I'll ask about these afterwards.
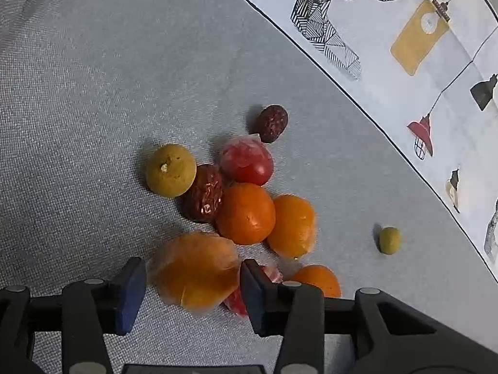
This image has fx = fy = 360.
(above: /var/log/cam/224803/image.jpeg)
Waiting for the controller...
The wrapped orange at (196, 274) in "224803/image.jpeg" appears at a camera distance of 15.5 cm.
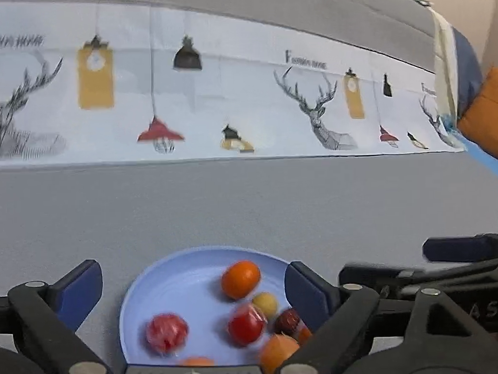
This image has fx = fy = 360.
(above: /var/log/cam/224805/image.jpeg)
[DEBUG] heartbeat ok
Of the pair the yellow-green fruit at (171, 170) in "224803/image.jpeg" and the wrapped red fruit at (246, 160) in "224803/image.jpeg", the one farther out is the wrapped red fruit.
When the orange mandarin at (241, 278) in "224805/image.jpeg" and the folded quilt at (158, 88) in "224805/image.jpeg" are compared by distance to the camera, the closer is the orange mandarin.
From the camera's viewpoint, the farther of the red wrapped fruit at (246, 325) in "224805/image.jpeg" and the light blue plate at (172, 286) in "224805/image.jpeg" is the light blue plate.
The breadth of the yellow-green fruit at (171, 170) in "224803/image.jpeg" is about 2.7 cm.
